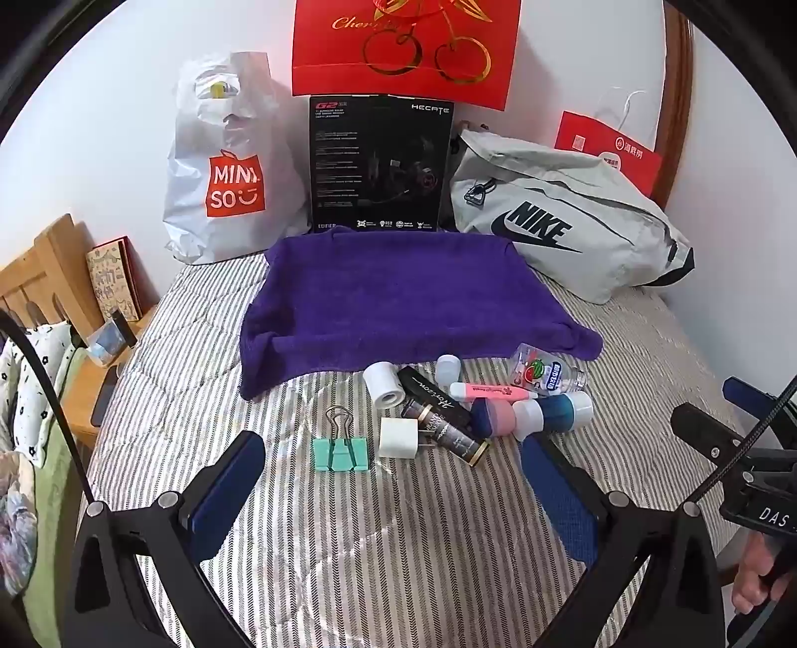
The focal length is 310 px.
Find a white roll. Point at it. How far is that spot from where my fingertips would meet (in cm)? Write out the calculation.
Where the fingertips would meet: pixel (393, 425), depth: about 13.1 cm
White roll: pixel (397, 432), depth: about 17.5 cm
Forward = object depth - fingertip depth = 17.5 - 13.1 = 4.4 cm
Right of the fingertips: about 0.2 cm
Down from the fingertips: about 1.6 cm
Total distance = sqrt(forward^2 + right^2 + down^2) = sqrt(4.4^2 + 0.2^2 + 1.6^2) = 4.7 cm
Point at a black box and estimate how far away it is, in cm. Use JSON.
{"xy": [377, 149], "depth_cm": 38.5}
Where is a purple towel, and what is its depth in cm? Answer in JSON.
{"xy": [344, 300], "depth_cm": 29.6}
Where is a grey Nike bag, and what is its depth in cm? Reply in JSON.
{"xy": [577, 219], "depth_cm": 35.2}
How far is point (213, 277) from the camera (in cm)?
34.5
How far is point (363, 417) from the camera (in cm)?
19.5
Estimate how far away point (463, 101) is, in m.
0.343
